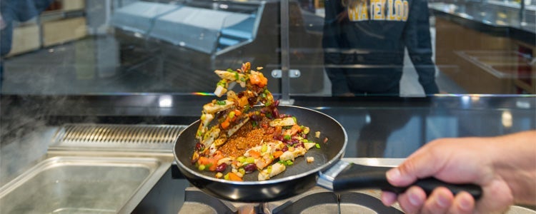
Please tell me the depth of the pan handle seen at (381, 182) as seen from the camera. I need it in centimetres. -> 80.4 centimetres
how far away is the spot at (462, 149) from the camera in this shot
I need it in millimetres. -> 803 millimetres
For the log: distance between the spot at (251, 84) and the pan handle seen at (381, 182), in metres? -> 0.284 metres
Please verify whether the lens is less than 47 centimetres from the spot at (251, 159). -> no
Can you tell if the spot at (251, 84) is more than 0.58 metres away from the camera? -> yes
